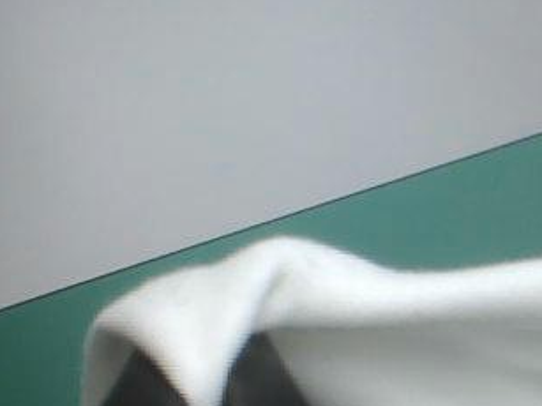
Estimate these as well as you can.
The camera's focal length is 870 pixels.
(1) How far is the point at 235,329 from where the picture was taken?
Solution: about 11.1 centimetres
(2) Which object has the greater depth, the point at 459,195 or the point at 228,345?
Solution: the point at 459,195
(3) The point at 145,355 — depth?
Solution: about 10.3 centimetres
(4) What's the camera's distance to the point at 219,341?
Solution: about 10.7 centimetres
